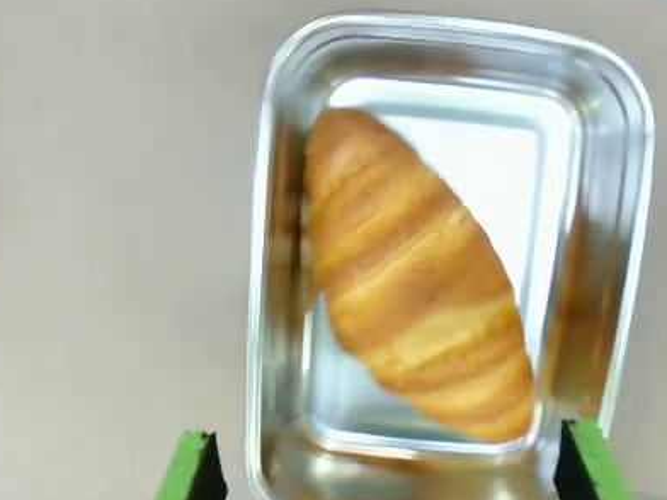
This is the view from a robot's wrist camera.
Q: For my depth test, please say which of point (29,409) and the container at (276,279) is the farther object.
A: Point (29,409)
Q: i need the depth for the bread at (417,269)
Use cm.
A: About 20.4 cm
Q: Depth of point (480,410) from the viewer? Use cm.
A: About 22.0 cm
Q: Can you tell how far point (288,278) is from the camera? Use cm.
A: About 23.8 cm
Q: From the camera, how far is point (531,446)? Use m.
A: About 0.254 m
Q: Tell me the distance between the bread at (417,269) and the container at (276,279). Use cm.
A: About 5.0 cm
